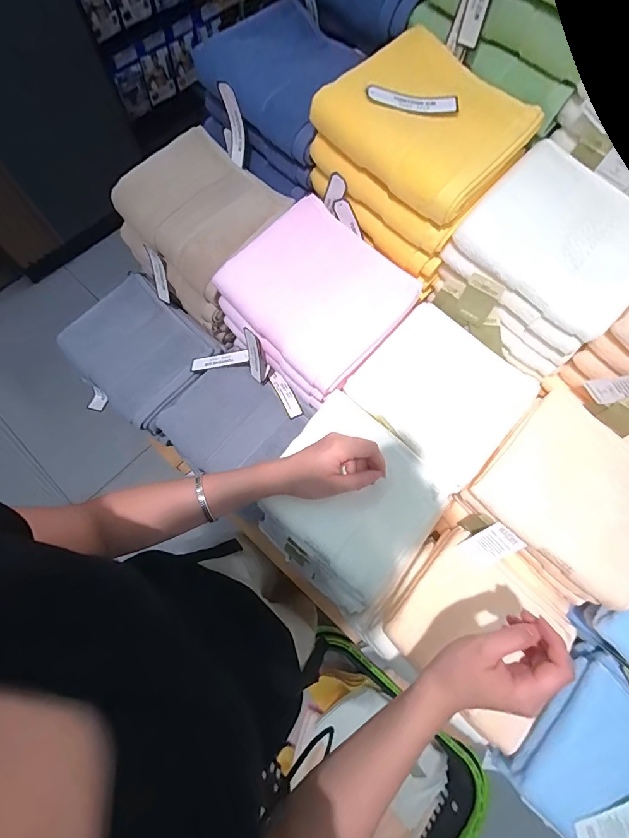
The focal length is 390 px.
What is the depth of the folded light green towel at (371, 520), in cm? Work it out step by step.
Edge pixels: (285, 450), (412, 558)
Real size ≈ 20.1 cm
Apparent size = √((412 - 285)² + (558 - 450)²) = 167 px
Depth = focal length · real size / apparent size = 390 · 20.1 / 167 = 46.9 cm
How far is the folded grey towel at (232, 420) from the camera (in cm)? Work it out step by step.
Edge pixels: (188, 466), (271, 386)
Real size ≈ 16.5 cm
Apparent size = √((271 - 188)² + (466 - 386)²) = 115 px
Depth = focal length · real size / apparent size = 390 · 16.5 / 115 = 56.0 cm
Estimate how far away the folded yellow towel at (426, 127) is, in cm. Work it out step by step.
Edge pixels: (318, 90), (465, 209)
Real size ≈ 20.2 cm
Apparent size = √((465 - 318)² + (209 - 90)²) = 189 px
Depth = focal length · real size / apparent size = 390 · 20.2 / 189 = 41.7 cm
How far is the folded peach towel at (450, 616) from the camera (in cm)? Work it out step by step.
Edge pixels: (400, 600), (530, 729)
Real size ≈ 22.9 cm
Apparent size = √((530 - 400)² + (729 - 600)²) = 183 px
Depth = focal length · real size / apparent size = 390 · 22.9 / 183 = 48.8 cm
